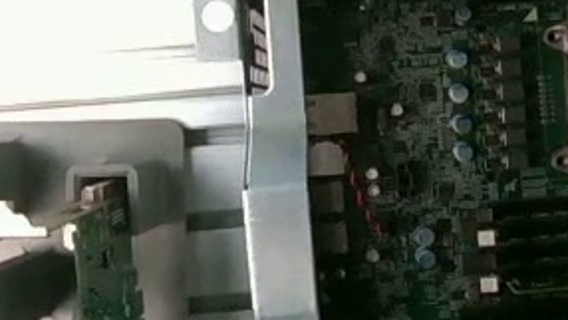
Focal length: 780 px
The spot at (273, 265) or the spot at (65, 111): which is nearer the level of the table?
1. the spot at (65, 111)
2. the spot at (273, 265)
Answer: 1
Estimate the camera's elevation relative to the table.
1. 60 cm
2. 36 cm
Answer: 2
